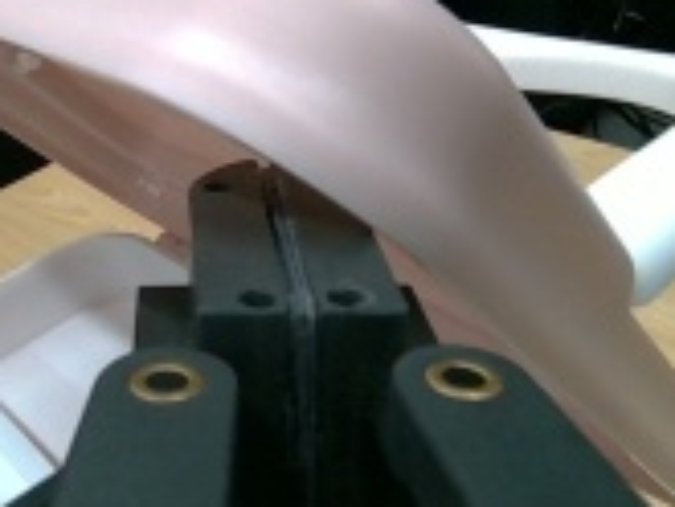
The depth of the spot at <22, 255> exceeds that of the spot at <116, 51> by 471 millimeters.
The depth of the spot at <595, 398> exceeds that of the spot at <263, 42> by 33 millimeters.
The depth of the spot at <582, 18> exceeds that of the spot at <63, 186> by 1230 millimeters.
